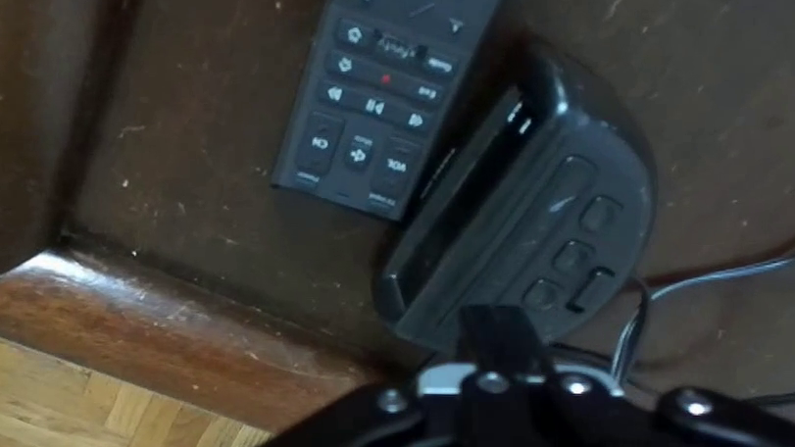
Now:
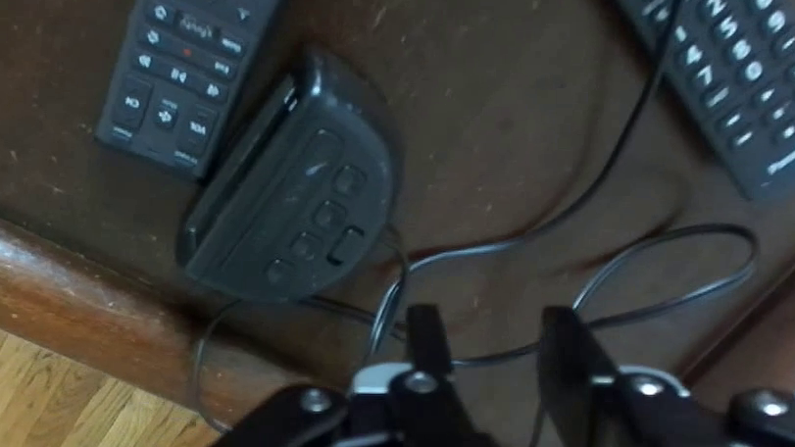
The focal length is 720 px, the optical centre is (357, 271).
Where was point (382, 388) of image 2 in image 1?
on the gripper
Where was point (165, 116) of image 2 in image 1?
[358, 154]
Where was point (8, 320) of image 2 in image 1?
[190, 391]
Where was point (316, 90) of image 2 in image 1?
[561, 108]
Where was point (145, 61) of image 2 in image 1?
[335, 93]
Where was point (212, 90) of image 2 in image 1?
[414, 120]
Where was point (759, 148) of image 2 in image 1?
out of view
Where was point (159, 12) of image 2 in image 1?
[353, 34]
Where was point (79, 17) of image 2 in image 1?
[251, 46]
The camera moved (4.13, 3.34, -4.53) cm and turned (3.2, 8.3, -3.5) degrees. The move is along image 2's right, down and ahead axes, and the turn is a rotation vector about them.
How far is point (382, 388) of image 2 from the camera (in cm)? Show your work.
Same point in image 1: it moves with the camera, so can't triangulate
Depth by eye ≈ 13.2 cm
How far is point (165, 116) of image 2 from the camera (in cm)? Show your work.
Same point in image 1: (358, 154)
Lens distortion: small
Without the rotation = (358, 154) rotated by (-3.2, -8.3, 3.5) degrees = (259, 191)
Shift in x = 259 − 165 = 94 px
Pixels from centre = 259 − 357 = -98 px
Depth = (focal length × move right − pixels from centre × move ahead) ÷ shift = (720 × 4.13 − (-98) × (-4.53)) ÷ 94 = (2973.6 − 443.94) ÷ 94 = 2529.66 ÷ 94 = 26.9 cm
